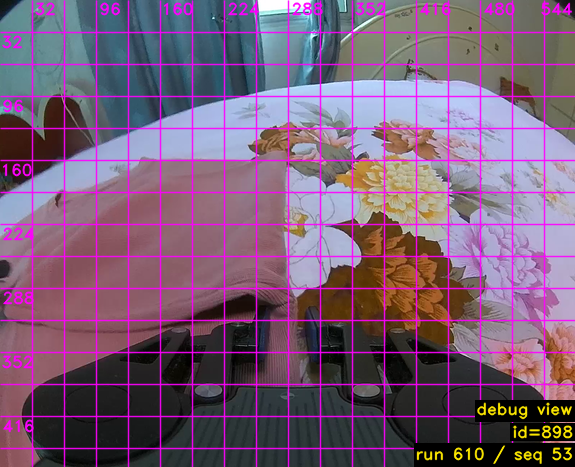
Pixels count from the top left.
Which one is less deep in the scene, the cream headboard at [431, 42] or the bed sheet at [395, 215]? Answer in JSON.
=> {"result": "bed sheet"}
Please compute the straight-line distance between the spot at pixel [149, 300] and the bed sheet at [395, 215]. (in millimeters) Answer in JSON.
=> {"result_mm": 200}
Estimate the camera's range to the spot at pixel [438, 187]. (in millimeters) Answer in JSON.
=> {"result_mm": 235}
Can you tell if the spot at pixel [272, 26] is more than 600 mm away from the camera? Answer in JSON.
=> {"result": true}
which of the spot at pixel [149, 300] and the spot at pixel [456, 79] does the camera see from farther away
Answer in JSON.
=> {"result": "spot at pixel [456, 79]"}
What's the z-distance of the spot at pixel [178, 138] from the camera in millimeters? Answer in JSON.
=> {"result_mm": 372}
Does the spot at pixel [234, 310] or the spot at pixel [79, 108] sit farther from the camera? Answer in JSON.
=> {"result": "spot at pixel [79, 108]"}
